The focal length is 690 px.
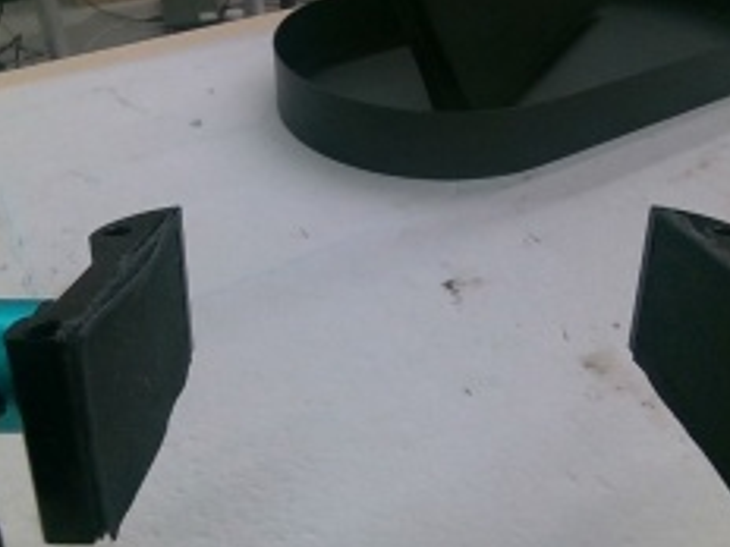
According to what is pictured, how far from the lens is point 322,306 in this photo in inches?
8.65

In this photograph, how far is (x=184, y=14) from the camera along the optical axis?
213.9cm

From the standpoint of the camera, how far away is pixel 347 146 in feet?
0.91

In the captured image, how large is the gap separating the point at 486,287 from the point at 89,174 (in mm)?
171

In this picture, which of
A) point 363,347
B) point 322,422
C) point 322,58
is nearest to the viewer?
point 322,422

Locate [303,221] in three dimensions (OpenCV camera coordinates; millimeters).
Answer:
(-23, -20, 255)

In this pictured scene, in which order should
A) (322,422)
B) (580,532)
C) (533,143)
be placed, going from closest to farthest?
1. (580,532)
2. (322,422)
3. (533,143)

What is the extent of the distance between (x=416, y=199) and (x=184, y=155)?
4.13 inches

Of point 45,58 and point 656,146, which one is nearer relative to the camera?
point 656,146

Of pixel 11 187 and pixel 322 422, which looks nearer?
pixel 322 422

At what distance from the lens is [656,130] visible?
30.7cm

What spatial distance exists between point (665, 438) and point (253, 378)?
0.368 feet

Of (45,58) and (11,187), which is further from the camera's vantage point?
(45,58)

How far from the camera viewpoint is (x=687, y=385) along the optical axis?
0.320 feet

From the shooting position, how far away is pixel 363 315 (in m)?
0.22

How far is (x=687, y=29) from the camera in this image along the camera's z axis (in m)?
0.40

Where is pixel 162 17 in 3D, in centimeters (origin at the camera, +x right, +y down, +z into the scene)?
(-65.4, -82.7, 215.3)

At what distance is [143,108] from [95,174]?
62mm

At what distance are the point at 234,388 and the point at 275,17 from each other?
0.31 meters

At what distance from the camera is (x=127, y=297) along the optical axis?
0.267ft

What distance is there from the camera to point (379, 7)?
1.225ft

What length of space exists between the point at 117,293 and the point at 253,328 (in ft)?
0.44

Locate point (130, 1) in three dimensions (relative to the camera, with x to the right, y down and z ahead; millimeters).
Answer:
(-796, -924, 2261)
